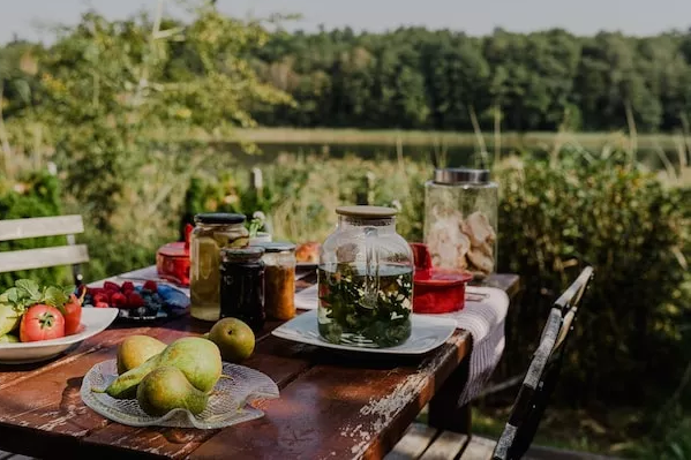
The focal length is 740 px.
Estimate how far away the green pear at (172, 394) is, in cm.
102.9
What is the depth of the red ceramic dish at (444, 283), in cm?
169.5
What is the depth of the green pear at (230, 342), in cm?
131.9
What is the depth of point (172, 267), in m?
2.064
